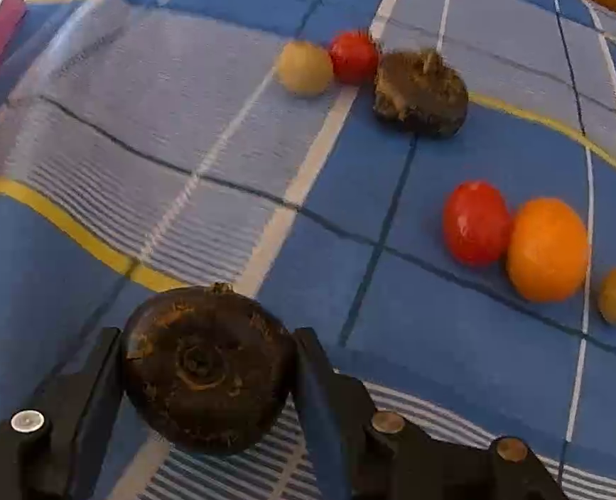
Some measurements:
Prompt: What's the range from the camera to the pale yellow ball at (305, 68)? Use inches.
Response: Roughly 7.3 in

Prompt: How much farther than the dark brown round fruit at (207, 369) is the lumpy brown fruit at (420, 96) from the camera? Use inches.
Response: Roughly 3.0 in

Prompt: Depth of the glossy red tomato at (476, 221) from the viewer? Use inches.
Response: Roughly 5.9 in

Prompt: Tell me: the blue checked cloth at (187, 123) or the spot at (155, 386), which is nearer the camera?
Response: The spot at (155, 386)

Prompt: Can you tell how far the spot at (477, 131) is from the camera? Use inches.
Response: Roughly 7.8 in

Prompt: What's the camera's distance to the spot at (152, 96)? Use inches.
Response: Roughly 7.5 in

